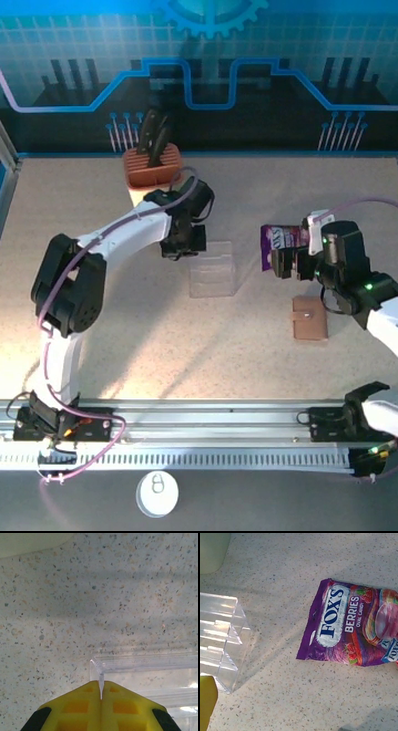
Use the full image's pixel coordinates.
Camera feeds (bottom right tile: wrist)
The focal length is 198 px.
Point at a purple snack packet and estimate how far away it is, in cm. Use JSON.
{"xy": [365, 628], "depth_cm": 24.8}
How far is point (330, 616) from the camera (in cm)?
27.1
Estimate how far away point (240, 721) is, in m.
0.251
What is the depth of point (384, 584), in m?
0.319
